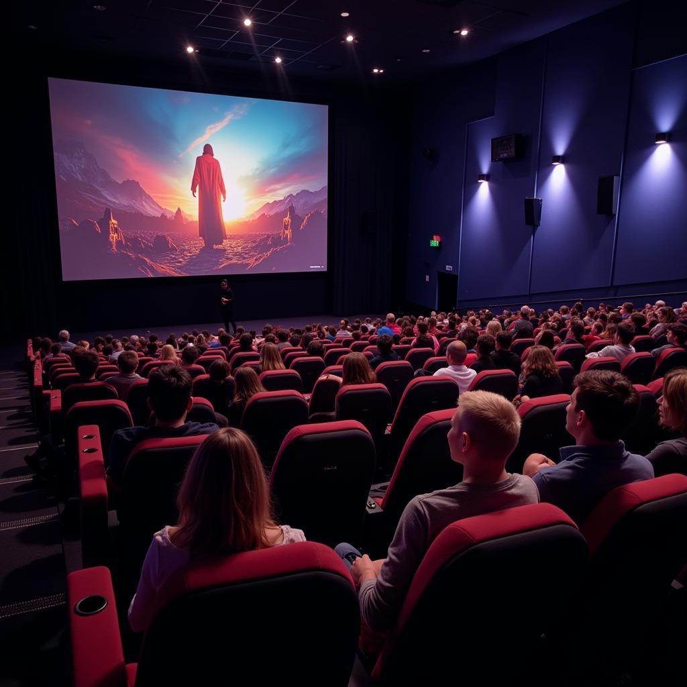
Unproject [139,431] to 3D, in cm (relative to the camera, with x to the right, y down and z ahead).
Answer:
(-89, 39, 247)

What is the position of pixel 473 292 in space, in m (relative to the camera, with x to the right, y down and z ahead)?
(3.37, -1.31, 14.48)

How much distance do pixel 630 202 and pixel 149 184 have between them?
10.5 metres

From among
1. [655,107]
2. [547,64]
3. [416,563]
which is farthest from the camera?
[547,64]

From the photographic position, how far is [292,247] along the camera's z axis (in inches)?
619

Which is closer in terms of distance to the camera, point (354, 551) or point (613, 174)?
point (354, 551)

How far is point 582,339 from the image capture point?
6316 millimetres

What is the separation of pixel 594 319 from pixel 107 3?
31.8ft

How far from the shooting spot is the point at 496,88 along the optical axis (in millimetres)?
13258

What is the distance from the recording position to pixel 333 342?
25.5ft

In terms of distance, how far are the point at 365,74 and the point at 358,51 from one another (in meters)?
2.15

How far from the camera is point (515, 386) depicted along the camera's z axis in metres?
4.05

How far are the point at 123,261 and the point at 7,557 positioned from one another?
11773 millimetres

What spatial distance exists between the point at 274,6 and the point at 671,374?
9.94 m

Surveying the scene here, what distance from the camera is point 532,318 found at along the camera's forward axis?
30.3ft

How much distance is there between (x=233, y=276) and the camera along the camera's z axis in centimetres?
1496

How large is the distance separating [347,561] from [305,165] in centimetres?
1450

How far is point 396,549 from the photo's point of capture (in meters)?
1.50

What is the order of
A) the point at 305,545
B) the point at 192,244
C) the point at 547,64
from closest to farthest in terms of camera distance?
the point at 305,545 → the point at 547,64 → the point at 192,244

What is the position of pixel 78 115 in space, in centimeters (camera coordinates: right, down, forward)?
(-588, -506, 1245)

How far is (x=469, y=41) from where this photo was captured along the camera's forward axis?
12.1 metres

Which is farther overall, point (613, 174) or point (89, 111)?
point (89, 111)

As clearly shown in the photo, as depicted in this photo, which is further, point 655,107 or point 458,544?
point 655,107
